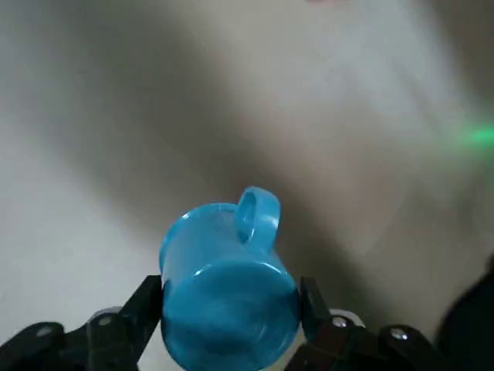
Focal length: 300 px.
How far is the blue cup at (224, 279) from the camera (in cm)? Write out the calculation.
True size ≈ 5.8 cm
Opposite edges: (163, 281), (291, 278)
Apparent size = √((291 - 163)² + (281 - 278)²) = 128 px
Distance = focal length · true size / apparent size = 300 · 5.8 / 128 = 13.6 cm
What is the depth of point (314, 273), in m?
0.55
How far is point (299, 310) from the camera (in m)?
0.14
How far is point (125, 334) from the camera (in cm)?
9.8
